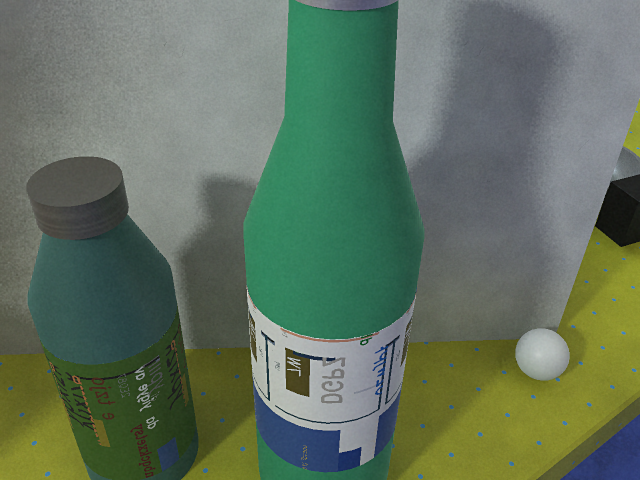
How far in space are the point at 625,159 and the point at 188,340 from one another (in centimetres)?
35.5

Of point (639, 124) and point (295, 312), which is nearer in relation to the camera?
point (295, 312)

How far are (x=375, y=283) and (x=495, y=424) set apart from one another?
0.16 metres

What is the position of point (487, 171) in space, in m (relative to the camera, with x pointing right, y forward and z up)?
(0.076, 0.293, 0.031)

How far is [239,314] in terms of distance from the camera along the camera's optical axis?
0.34m

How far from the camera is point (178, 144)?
0.28 meters

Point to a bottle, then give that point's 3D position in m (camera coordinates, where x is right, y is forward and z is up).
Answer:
[110, 325], at (-0.071, 0.220, -0.029)

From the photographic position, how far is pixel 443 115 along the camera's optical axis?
274mm

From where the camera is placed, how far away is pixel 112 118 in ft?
0.87

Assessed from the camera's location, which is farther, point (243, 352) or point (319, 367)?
point (243, 352)

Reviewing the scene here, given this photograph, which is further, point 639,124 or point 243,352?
point 639,124

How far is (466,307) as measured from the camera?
1.136 feet

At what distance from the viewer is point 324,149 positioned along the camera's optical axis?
179 mm

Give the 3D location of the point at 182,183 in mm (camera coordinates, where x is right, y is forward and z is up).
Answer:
(-61, 287, 25)

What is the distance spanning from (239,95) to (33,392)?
18.8cm

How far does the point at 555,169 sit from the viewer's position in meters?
0.29

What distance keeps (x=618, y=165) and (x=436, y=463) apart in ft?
1.01

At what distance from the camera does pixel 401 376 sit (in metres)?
0.24
